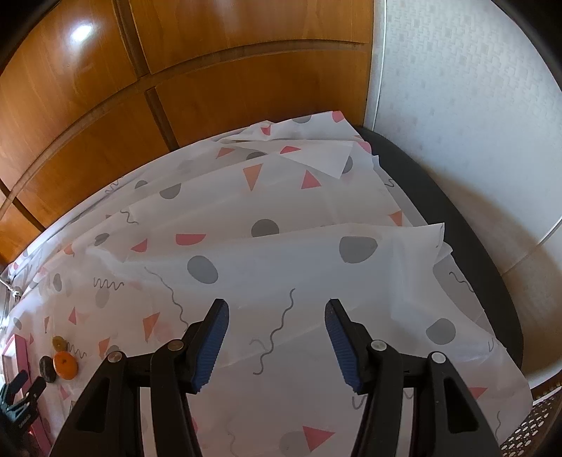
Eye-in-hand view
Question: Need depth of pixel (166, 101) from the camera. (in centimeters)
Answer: roughly 23.9 cm

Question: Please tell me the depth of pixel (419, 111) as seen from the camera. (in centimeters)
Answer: roughly 24.9 cm

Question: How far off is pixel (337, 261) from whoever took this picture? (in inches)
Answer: roughly 6.4 in

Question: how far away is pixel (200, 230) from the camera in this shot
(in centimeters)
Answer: roughly 23.9 cm

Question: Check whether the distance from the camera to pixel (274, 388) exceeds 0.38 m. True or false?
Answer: false

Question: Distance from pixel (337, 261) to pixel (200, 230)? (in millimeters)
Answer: roughly 159 mm

